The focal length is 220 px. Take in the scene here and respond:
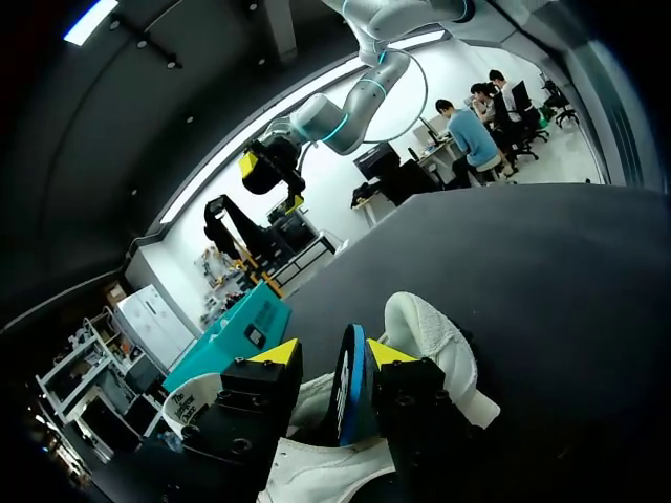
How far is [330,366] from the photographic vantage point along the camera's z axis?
1.029ft

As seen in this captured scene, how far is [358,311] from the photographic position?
1.346 ft

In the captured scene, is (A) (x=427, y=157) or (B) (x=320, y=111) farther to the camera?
(A) (x=427, y=157)

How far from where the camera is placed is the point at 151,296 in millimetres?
2341

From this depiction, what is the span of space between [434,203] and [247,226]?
7.100ft

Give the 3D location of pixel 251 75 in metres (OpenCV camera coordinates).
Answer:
(-1.209, -2.643, 2.260)

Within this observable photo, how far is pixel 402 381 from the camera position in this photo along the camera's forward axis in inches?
2.68

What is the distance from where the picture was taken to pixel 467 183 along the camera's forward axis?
7.648 feet

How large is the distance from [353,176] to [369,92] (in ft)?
8.587

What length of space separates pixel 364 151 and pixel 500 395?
3.274 meters

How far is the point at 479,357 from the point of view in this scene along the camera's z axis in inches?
6.16

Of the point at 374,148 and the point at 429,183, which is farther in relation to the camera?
the point at 374,148

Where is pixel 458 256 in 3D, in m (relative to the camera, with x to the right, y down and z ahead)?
(0.202, -0.001, 0.319)

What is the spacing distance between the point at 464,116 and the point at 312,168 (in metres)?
2.115

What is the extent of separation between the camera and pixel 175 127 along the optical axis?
2110 mm

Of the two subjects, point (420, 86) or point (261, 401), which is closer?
point (261, 401)

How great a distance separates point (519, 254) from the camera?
0.210 metres

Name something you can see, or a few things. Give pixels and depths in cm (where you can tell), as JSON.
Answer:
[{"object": "shoe", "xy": [432, 333], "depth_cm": 10.1}, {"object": "blue insole", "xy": [347, 389]}]
